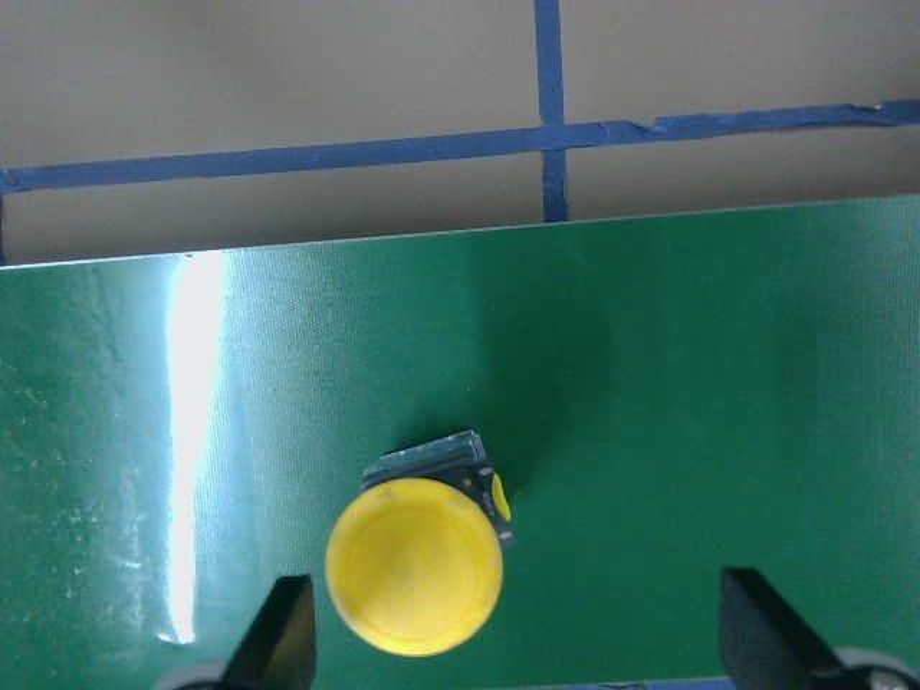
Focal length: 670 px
| sensor-to-yellow button located at [413, 554] distance | 6.4 inches |
| lateral gap from the gripper to the yellow button located at [413, 554] | 0.9 inches left |
